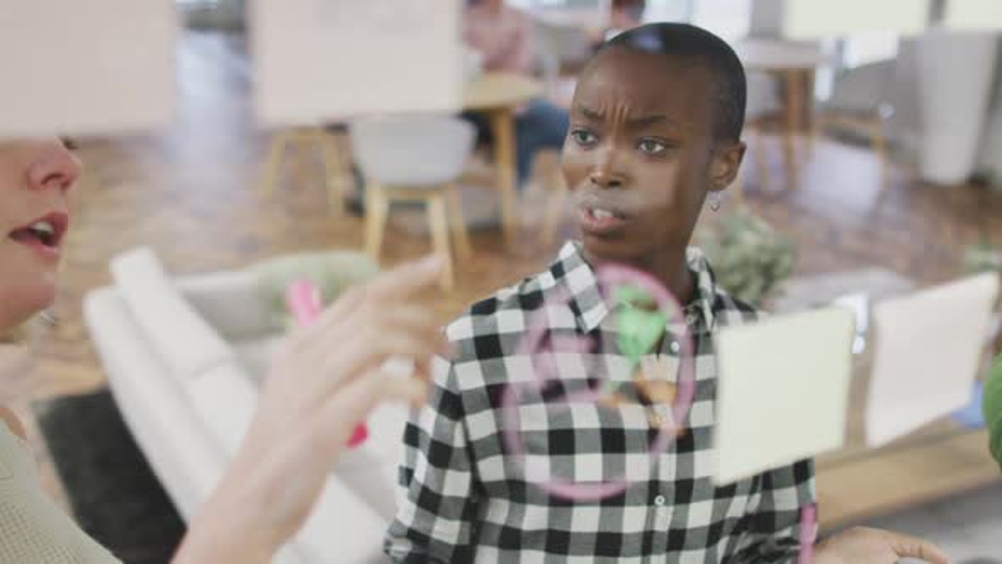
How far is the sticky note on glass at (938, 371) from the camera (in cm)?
63.4
